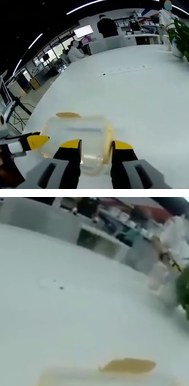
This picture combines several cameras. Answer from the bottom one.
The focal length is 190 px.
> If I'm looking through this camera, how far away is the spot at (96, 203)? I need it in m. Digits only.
3.697
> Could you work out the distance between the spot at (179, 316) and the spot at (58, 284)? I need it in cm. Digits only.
62.5
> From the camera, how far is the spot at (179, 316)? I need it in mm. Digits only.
828
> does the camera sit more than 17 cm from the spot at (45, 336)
Yes.
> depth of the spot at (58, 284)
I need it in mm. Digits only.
451
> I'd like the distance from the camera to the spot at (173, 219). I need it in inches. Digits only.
59.4
